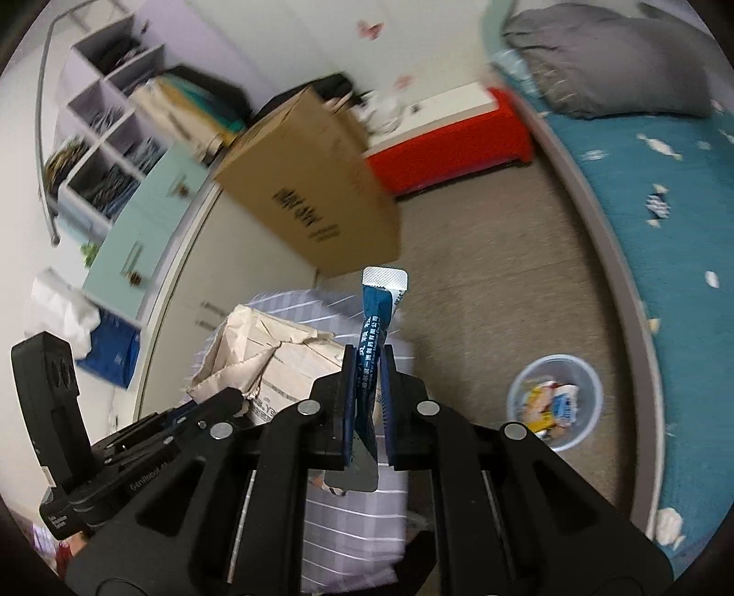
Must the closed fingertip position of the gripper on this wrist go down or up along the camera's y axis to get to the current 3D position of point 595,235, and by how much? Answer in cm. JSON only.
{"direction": "up", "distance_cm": 17.1}

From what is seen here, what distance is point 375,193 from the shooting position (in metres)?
1.24

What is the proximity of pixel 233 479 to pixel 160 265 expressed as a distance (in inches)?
42.68

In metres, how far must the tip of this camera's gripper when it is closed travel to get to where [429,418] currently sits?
0.06

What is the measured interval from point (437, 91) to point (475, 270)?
38.63 inches

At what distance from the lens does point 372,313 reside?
0.435 feet

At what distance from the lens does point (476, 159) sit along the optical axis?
1200 millimetres

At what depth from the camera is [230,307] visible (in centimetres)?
99.5

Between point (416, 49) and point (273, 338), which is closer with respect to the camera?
point (273, 338)

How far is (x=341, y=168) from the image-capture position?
101.1 cm

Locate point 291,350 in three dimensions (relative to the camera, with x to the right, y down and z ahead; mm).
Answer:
(-48, 43, 170)

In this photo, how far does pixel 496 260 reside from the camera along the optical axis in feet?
3.54

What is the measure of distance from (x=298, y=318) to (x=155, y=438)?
34.9 cm

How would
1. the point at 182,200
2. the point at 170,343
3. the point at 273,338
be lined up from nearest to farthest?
the point at 273,338
the point at 170,343
the point at 182,200

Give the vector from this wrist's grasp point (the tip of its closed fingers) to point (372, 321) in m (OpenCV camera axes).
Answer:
(0.000, -0.018, 0.001)

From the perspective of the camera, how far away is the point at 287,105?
89.1cm

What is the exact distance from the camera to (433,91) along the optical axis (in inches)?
48.46

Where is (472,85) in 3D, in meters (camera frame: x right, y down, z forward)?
(0.533, -1.012, 1.129)

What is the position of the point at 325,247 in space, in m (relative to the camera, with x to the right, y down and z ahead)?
(-0.205, -0.163, 1.322)

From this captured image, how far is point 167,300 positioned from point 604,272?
1550mm

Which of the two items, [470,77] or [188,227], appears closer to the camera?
[188,227]

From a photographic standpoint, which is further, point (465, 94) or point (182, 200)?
point (465, 94)

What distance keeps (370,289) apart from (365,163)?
1.21 meters

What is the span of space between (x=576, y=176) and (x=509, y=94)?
710 mm

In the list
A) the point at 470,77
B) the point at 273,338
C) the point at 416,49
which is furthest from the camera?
the point at 470,77

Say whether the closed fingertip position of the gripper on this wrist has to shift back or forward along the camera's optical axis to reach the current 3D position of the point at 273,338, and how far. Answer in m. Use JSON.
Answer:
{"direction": "forward", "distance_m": 0.049}

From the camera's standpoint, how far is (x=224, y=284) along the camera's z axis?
0.99 m
